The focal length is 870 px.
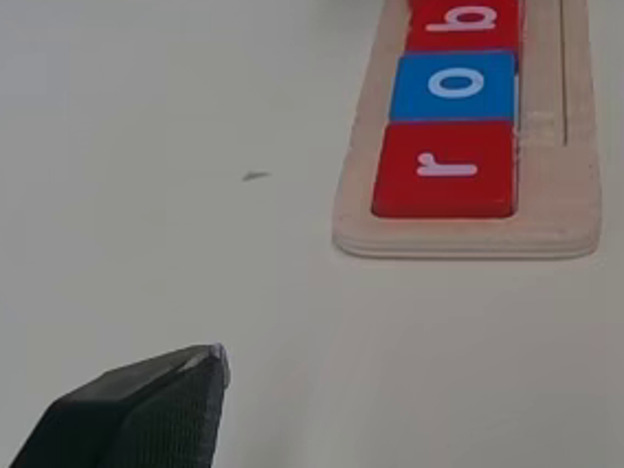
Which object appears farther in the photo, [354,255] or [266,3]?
[266,3]

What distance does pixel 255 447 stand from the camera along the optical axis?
0.16m

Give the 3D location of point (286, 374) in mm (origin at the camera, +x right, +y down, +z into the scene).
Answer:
(-4, 27, 168)

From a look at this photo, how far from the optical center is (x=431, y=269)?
18.3 centimetres

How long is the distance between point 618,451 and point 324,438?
53 mm

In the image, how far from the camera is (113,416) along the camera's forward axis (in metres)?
0.08

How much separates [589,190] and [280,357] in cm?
7.8

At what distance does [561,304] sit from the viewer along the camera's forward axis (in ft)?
0.56

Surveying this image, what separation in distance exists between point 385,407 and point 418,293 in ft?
0.10

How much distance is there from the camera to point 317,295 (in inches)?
7.17

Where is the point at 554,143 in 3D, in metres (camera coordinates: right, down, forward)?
(0.058, -0.022, 0.201)

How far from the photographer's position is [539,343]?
0.533 feet

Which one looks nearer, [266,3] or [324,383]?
[324,383]

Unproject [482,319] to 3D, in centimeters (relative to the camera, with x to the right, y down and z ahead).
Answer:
(3.4, 1.7, 17.0)

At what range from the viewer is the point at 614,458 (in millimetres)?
142

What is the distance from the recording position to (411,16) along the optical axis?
0.25 meters

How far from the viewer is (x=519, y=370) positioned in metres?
0.16

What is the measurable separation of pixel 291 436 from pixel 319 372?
1.5 centimetres

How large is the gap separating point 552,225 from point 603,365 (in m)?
0.04

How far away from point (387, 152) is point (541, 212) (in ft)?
0.13
